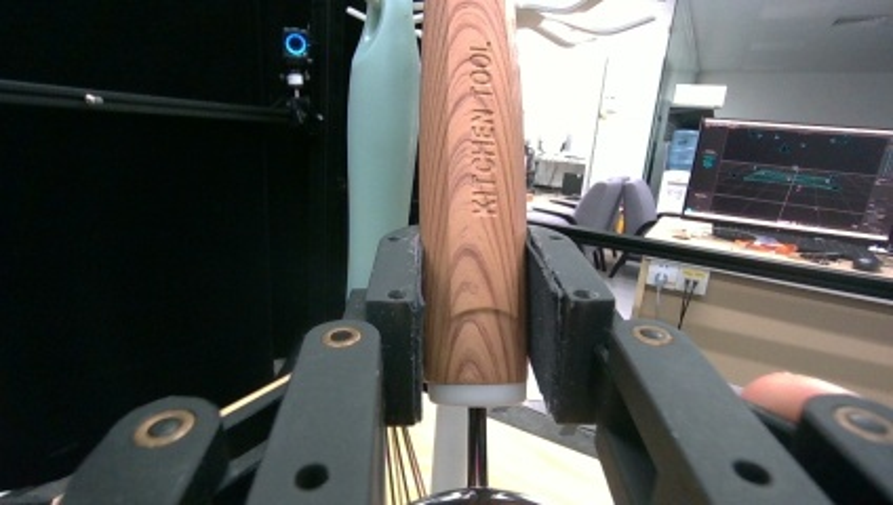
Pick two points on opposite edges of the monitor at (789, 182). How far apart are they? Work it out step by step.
Actual span ~ 33.5 cm
Edge pixels: (787, 227), (793, 125)
Span in pixels = sqrt((793 - 787)**2 + (227 - 125)**2) = 102 px
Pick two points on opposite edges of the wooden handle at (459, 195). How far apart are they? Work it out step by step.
Actual span ~ 2.3 cm
Edge pixels: (420, 195), (525, 195)
Span in pixels = 525 - 420 = 105 px
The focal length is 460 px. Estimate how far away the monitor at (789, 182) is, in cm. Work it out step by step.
Distance from the camera = focal length * actual span / span in pixels = 460 * 33.5 / 102 = 151.1 cm
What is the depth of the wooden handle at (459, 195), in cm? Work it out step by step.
Distance from the camera = focal length * actual span / span in pixels = 460 * 2.3 / 105 = 10.1 cm
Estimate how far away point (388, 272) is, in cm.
8.4
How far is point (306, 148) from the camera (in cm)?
142.6
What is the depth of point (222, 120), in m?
1.178
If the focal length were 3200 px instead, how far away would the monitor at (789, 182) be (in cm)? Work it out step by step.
Distance from the camera = focal length * actual span / span in pixels = 3200 * 33.5 / 102 = 1051.0 cm
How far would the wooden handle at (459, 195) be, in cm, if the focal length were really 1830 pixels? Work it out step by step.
Distance from the camera = focal length * actual span / span in pixels = 1830 * 2.3 / 105 = 40.1 cm
